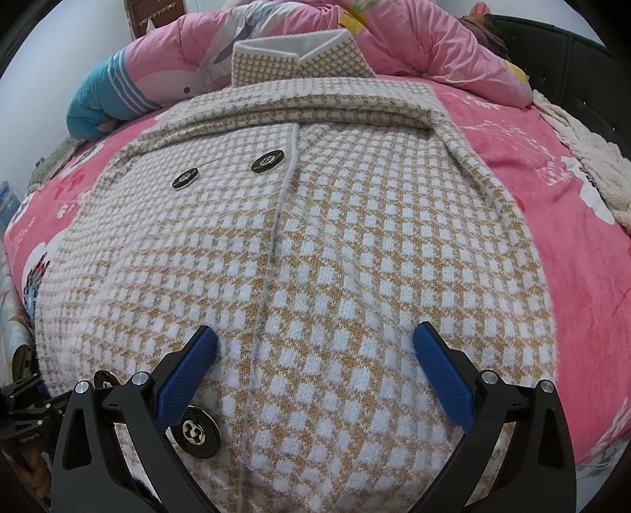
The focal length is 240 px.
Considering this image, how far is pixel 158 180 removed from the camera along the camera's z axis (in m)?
0.198

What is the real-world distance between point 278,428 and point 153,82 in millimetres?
791

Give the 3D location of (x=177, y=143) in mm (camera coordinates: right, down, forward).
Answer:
(-168, -146, 239)

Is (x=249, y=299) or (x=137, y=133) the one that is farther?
(x=137, y=133)

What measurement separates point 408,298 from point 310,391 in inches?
2.50

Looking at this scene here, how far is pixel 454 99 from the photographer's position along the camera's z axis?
0.317m

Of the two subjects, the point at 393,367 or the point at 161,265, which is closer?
the point at 393,367

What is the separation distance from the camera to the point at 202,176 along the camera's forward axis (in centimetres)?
18.2

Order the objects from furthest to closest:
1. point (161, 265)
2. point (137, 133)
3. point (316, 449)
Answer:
point (137, 133) → point (161, 265) → point (316, 449)

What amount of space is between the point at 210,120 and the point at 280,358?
0.851 ft

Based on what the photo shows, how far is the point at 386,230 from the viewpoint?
0.136 meters

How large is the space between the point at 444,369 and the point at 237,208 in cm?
14.1

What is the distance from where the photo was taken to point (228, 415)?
8.4cm

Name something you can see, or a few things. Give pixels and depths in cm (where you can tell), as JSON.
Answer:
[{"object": "white fuzzy throw", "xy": [584, 158]}, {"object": "pink blanket", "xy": [572, 245]}, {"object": "large button", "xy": [196, 434], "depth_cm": 7.6}, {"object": "pink quilt", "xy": [434, 43]}, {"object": "teal cushion", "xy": [99, 103]}, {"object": "large beige-and-white houndstooth coat", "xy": [323, 245], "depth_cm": 12.8}]

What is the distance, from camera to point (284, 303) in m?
0.110

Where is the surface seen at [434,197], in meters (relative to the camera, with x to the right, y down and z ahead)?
(0.083, -0.045, 0.151)

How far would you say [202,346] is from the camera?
0.298ft

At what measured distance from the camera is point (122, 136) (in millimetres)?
418
